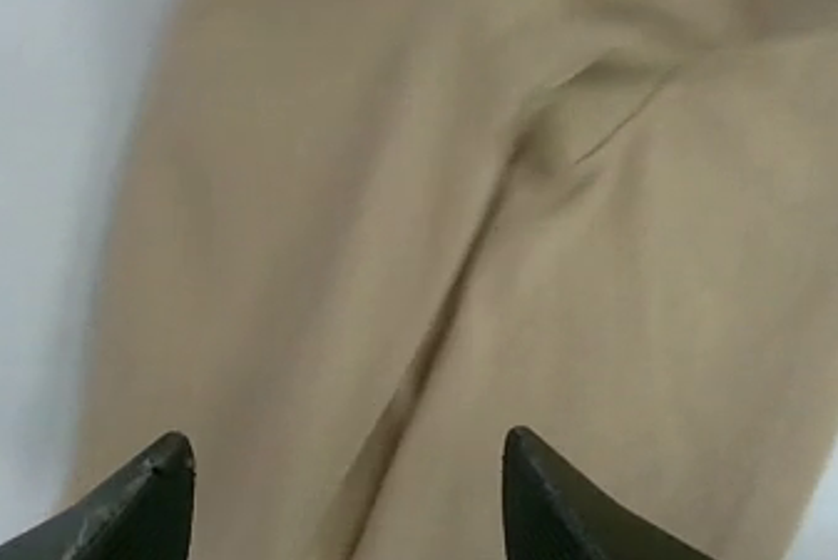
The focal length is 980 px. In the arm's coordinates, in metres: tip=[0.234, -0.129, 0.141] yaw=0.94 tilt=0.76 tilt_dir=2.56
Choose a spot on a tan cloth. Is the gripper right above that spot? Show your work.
Tan cloth: at (535, 227)
Spot straight below the gripper: (364, 339)
Error right in the picture ≈ 0.049 m
Error up in the picture ≈ 0.032 m
Picture right, in the arm's axes = (cos(yaw), sin(yaw)) = (cos(0.94), sin(0.94)) = (0.590, 0.808)
Picture up, in the arm's axes = (-sin(yaw), cos(yaw)) = (-0.808, 0.590)
Move = error right × picture right + error up × picture up = 0.049 × (0.590, 0.808) + 0.032 × (-0.808, 0.590) = (0.003, 0.058) m
New position = tip + move = (0.234, -0.129) + (0.003, 0.058) = (0.237, -0.071) m
Distance to move = √(0.003² + 0.058²) = 0.058 m
Lined up (within 0.02 m)? 0.058 ≥ 0.02, so no
